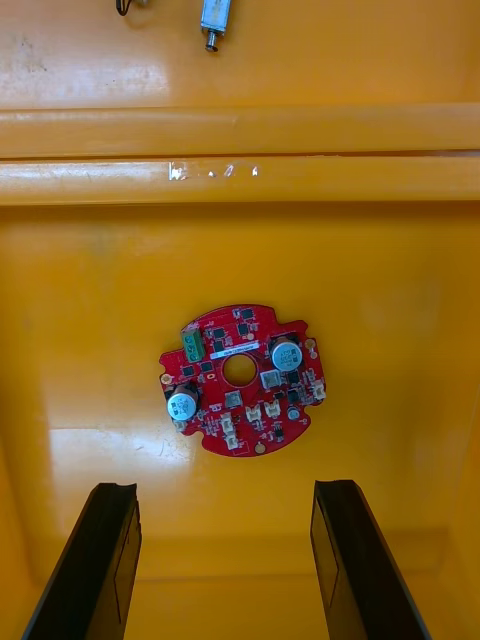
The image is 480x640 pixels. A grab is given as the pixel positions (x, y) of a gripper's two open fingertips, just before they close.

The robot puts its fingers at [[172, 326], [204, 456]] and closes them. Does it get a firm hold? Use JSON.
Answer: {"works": true}

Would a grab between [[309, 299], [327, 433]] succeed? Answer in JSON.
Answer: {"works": false, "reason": "slips"}

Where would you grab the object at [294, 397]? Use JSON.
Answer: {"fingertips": [[169, 425], [316, 419]]}

